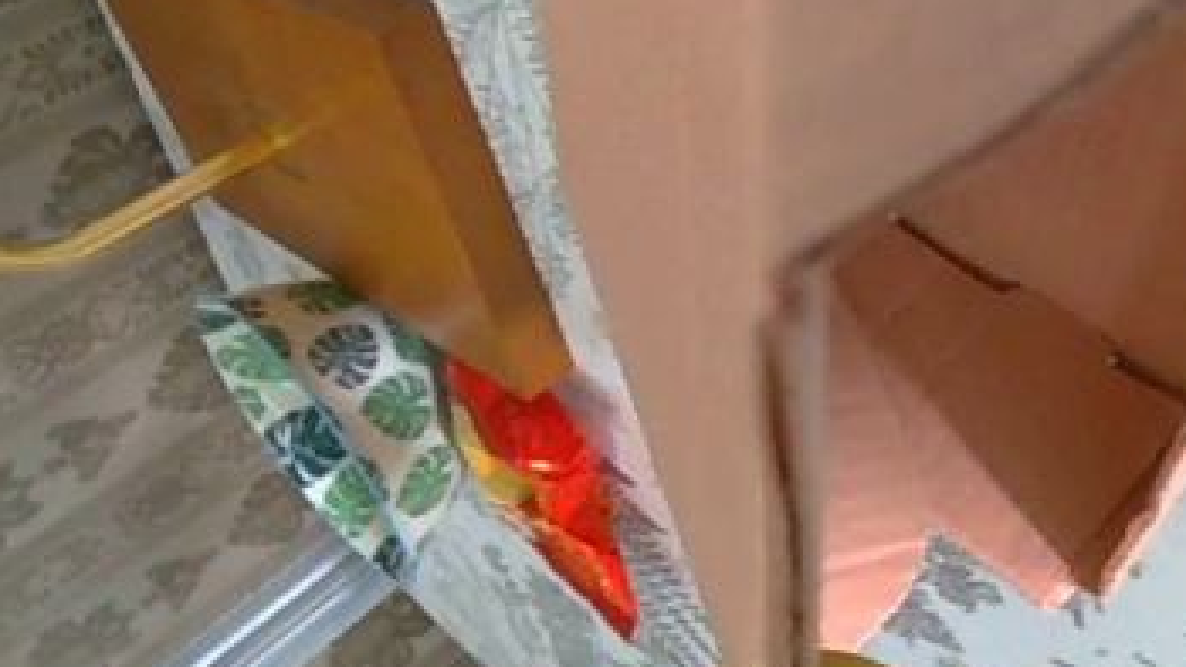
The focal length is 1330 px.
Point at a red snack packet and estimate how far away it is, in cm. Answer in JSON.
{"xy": [533, 458], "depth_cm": 37.5}
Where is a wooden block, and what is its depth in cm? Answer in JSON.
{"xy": [255, 42], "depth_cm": 37.3}
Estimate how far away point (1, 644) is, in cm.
70.7
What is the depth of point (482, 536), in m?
0.580
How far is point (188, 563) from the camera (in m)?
0.784
